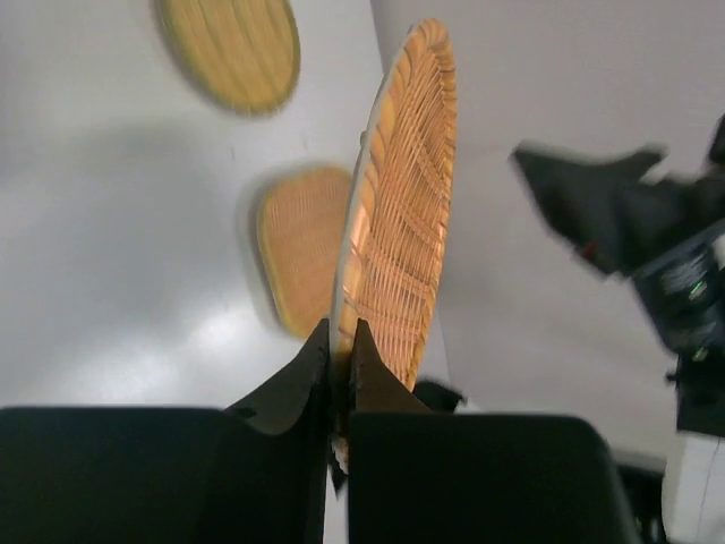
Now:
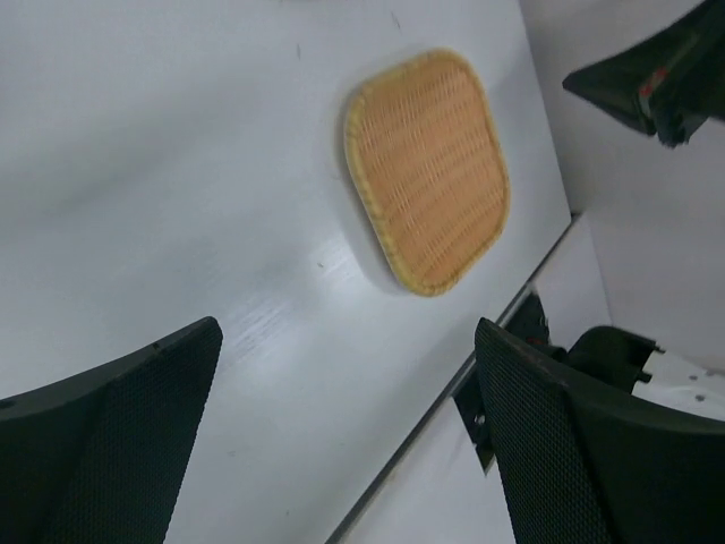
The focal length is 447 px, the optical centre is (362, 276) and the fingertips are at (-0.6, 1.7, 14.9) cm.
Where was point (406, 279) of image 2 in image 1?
[288, 324]
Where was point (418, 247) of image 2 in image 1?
[300, 303]
